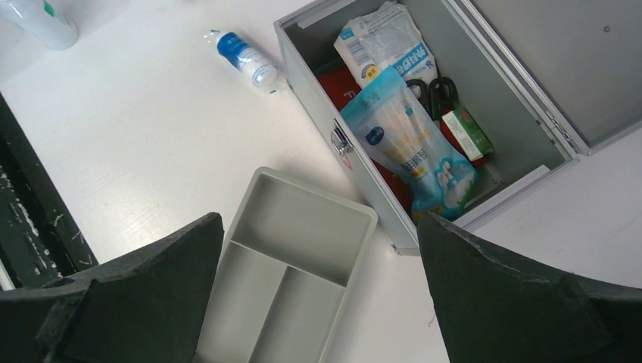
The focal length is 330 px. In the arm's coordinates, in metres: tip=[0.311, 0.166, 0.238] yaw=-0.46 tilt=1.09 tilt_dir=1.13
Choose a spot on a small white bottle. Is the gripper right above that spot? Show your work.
Small white bottle: at (246, 58)
Going straight down, the gripper lands at: (327, 236)
Offset right in the picture ≈ -0.097 m
Offset up in the picture ≈ 0.209 m
Picture right, in the arm's axes = (cos(yaw), sin(yaw)) = (cos(-0.46), sin(-0.46)) = (0.896, -0.444)
Picture up, in the arm's axes = (-sin(yaw), cos(yaw)) = (0.444, 0.896)
Move = offset right × picture right + offset up × picture up = -0.097 × (0.896, -0.444) + 0.209 × (0.444, 0.896) = (0.006, 0.230) m
New position = tip + move = (0.311, 0.166) + (0.006, 0.230) = (0.317, 0.396) m
Distance to move = √(0.006² + 0.230²) = 0.230 m
Lined up (within 0.02 m)? 0.230 ≥ 0.02, so no
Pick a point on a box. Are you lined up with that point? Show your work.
Box: at (549, 91)
Going straight down, the gripper lands at: (327, 236)
Offset right in the picture ≈ 0.216 m
Offset up in the picture ≈ 0.135 m
Picture right, in the arm's axes = (cos(yaw), sin(yaw)) = (cos(-0.46), sin(-0.46)) = (0.896, -0.444)
Picture up, in the arm's axes = (-sin(yaw), cos(yaw)) = (0.444, 0.896)
Move = offset right × picture right + offset up × picture up = 0.216 × (0.896, -0.444) + 0.135 × (0.444, 0.896) = (0.253, 0.025) m
New position = tip + move = (0.311, 0.166) + (0.253, 0.025) = (0.564, 0.191) m
Distance to move = √(0.253² + 0.025²) = 0.254 m
Lined up (within 0.02 m)? 0.254 ≥ 0.02, so no
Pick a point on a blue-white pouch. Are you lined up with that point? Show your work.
Blue-white pouch: at (402, 140)
Going straight down, the gripper lands at: (327, 236)
Offset right in the picture ≈ 0.078 m
Offset up in the picture ≈ 0.097 m
Picture right, in the arm's axes = (cos(yaw), sin(yaw)) = (cos(-0.46), sin(-0.46)) = (0.896, -0.444)
Picture up, in the arm's axes = (-sin(yaw), cos(yaw)) = (0.444, 0.896)
Move = offset right × picture right + offset up × picture up = 0.078 × (0.896, -0.444) + 0.097 × (0.444, 0.896) = (0.113, 0.052) m
New position = tip + move = (0.311, 0.166) + (0.113, 0.052) = (0.424, 0.218) m
Distance to move = √(0.113² + 0.052²) = 0.124 m
Lined up (within 0.02 m)? 0.124 ≥ 0.02, so no
